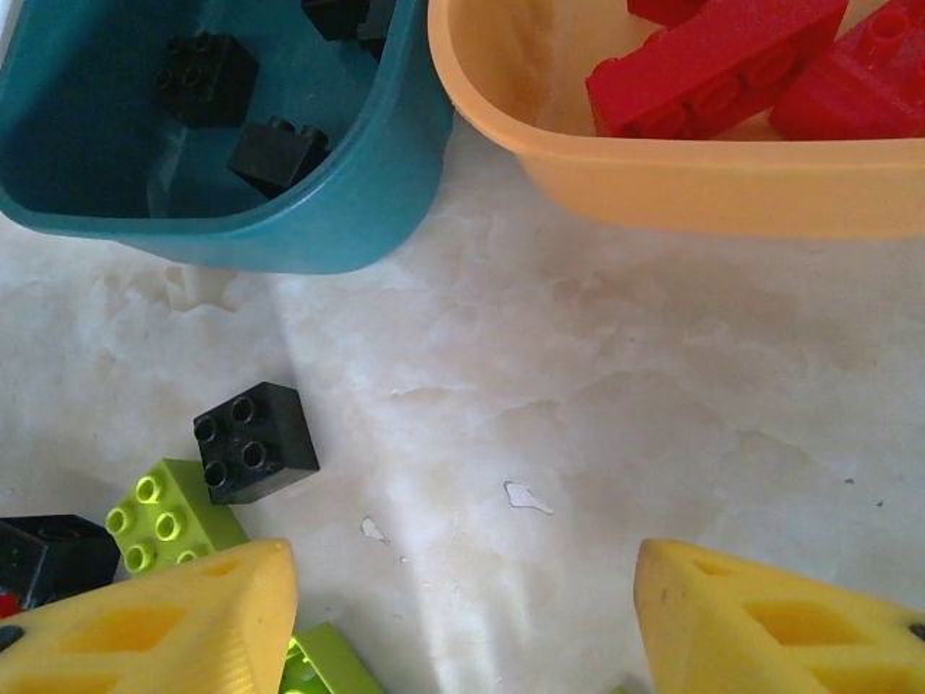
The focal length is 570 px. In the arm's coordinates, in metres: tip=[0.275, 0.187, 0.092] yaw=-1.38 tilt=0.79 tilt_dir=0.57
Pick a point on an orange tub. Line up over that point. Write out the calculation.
Orange tub: at (651, 181)
Where the gripper would land: (561, 540)
Error right in the image ≈ 0.035 m
Error up in the image ≈ 0.080 m
Image right, in the arm's axes = (cos(yaw), sin(yaw)) = (cos(-1.38), sin(-1.38)) = (0.190, -0.982)
Image up, in the arm's axes = (-sin(yaw), cos(yaw)) = (0.982, 0.190)
Move = error right * image right + error up * image up = 0.035 * (0.190, -0.982) + 0.080 * (0.982, 0.190) = (0.085, -0.019) m
Goal = tip + move = (0.275, 0.187) + (0.085, -0.019) = (0.360, 0.168) m
Length of the move = sqrt(0.085^2 + (-0.019)^2) = 0.087 m
Lined up before the move (within 0.02 m)? 0.087 >= 0.02, so no
